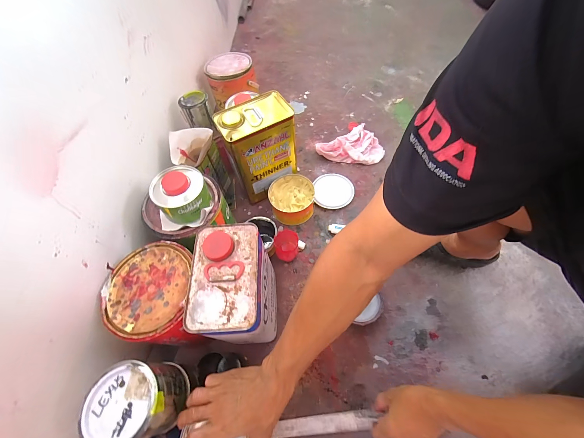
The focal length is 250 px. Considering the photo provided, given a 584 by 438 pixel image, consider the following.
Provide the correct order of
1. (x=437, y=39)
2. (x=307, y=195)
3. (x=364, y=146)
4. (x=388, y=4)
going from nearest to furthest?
(x=307, y=195) → (x=364, y=146) → (x=437, y=39) → (x=388, y=4)

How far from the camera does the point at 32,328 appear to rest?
342mm

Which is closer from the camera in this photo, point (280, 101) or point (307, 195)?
point (280, 101)

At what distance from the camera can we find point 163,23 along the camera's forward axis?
3.357ft

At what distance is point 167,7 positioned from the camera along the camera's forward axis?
0.976 m

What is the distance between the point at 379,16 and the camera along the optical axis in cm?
127.0

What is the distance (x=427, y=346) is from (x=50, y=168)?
0.744m

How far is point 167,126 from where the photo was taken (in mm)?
665

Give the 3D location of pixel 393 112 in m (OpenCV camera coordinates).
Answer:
(0.350, -0.367, 0.875)

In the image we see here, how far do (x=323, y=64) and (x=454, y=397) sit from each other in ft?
3.860

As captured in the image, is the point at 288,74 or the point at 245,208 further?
the point at 288,74

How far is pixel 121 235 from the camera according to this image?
1.605ft

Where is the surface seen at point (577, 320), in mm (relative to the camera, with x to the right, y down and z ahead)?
(616, 220, 547)

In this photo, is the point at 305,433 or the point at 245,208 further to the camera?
the point at 245,208

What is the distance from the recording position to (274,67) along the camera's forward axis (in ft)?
3.623

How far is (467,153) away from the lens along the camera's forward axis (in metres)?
0.174

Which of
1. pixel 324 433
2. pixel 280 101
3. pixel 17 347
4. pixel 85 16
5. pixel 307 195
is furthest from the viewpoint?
pixel 85 16

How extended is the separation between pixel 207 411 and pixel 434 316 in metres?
0.491

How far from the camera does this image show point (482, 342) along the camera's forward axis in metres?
0.539

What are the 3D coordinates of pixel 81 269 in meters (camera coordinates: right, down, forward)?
(-0.337, 0.081, 0.406)

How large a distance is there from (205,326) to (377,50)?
1235 millimetres

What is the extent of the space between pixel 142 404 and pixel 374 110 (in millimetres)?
990

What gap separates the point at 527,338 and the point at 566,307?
127 mm
